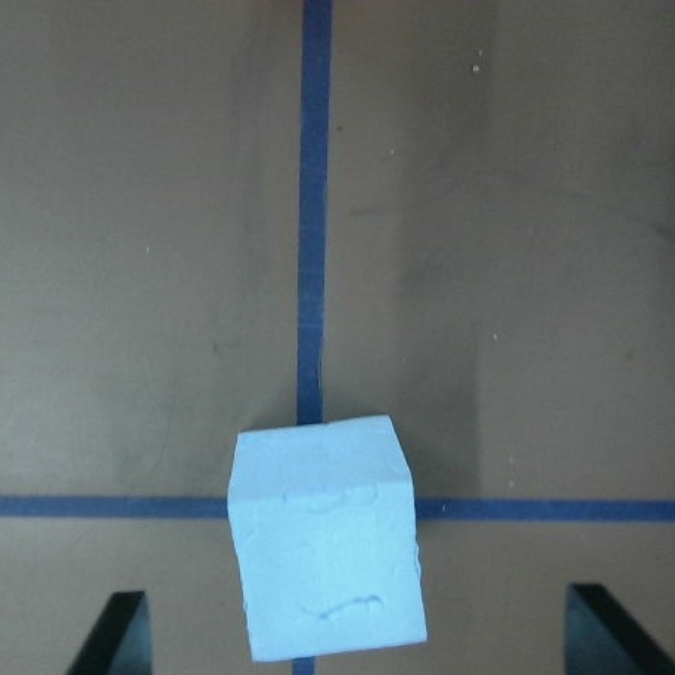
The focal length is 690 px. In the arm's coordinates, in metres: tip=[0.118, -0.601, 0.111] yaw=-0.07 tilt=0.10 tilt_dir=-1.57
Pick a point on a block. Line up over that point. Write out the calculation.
Block: pixel (320, 494)
Going straight down, the gripper lands at: (338, 497)
Gap right in the image ≈ -0.006 m
Gap up in the image ≈ 0.001 m
Image right, in the arm's axes = (cos(yaw), sin(yaw)) = (cos(-0.07), sin(-0.07)) = (0.998, -0.070)
Image up, in the arm's axes = (-sin(yaw), cos(yaw)) = (0.070, 0.998)
Move = gap right × image right + gap up × image up = -0.006 × (0.998, -0.070) + 0.001 × (0.070, 0.998) = (-0.006, 0.001) m
Goal = tip + move = (0.118, -0.601) + (-0.006, 0.001) = (0.112, -0.600) m
Distance to move = √((-0.006)² + 0.001²) = 0.006 m
Already lined up (within 0.02 m)? 0.006 < 0.02, so yes
